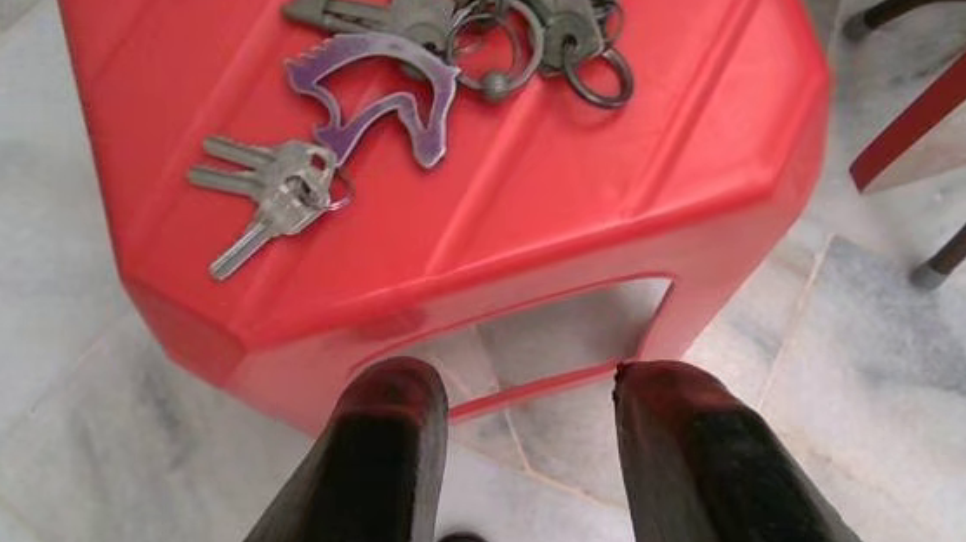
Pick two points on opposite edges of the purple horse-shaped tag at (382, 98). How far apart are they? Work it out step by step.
True size: about 4.7 cm
Endpoints: (314, 96), (452, 102)
Size in pixels = sqrt((452 - 314)^2 + (102 - 96)^2) = 138 px
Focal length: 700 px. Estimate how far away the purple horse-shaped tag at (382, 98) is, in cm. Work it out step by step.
Depth = focal length * true size / size in pixels = 700 * 4.7 / 138 = 23.8 cm
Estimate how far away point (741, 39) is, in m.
0.249
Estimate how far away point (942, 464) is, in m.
0.658
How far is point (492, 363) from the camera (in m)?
0.675
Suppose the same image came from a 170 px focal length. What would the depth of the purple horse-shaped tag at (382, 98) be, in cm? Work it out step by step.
Depth = focal length * true size / size in pixels = 170 * 4.7 / 138 = 5.8 cm
